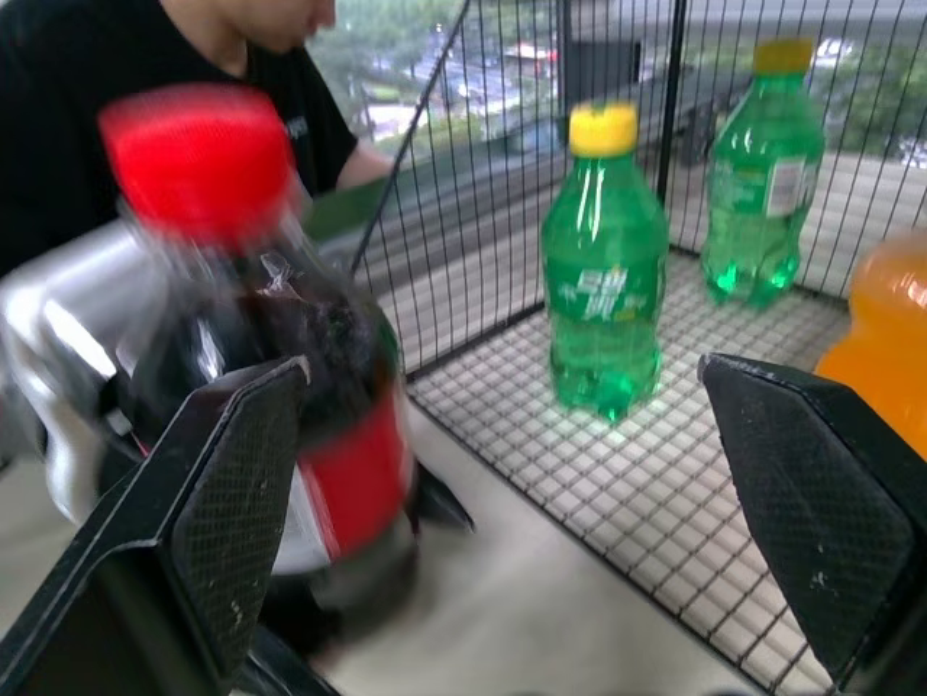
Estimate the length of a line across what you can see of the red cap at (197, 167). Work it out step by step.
Real size ≈ 2.9 cm
Edges: (121, 186), (288, 145)
Size in the image = √((288 - 121)² + (186 - 145)²) = 172 px
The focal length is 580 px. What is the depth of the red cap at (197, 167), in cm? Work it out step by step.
Depth = focal length · real size / size in the image = 580 · 2.9 / 172 = 9.8 cm
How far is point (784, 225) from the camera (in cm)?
33.9
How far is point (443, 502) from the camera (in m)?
0.254
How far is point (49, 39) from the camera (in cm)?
54.3
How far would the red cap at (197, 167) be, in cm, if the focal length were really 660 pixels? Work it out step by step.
Depth = focal length · real size / size in the image = 660 · 2.9 / 172 = 11.1 cm
